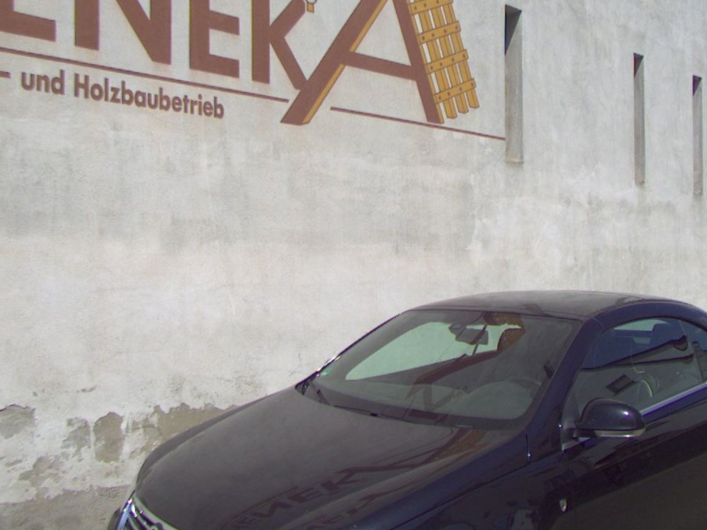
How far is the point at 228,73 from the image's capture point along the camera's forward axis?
4.10 m

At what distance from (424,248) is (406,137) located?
0.76 metres

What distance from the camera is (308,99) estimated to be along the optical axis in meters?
4.43

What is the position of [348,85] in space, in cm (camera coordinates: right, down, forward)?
(-3, -114, 467)

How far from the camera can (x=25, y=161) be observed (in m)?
3.37

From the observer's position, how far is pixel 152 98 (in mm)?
3834

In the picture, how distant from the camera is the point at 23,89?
11.1ft

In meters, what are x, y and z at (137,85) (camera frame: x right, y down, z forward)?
(-1.15, -0.92, 3.75)

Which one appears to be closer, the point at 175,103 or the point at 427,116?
the point at 175,103

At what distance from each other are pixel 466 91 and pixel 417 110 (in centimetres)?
51

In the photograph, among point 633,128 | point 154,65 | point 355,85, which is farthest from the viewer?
point 633,128

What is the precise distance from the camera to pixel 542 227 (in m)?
5.95

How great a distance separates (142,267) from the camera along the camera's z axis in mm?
3731

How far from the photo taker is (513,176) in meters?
5.73

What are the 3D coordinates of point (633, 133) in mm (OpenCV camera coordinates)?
(2707, -1230, 6887)

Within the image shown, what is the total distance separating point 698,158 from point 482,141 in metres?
3.74

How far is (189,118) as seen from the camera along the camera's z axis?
13.0ft

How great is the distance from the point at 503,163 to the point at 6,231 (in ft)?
12.2

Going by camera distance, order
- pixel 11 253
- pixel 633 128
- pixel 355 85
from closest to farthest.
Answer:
pixel 11 253 < pixel 355 85 < pixel 633 128

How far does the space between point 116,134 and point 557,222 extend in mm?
3824

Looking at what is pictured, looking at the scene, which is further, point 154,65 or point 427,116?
point 427,116

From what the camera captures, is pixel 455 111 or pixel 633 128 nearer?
pixel 455 111

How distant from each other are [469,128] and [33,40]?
3.13 metres
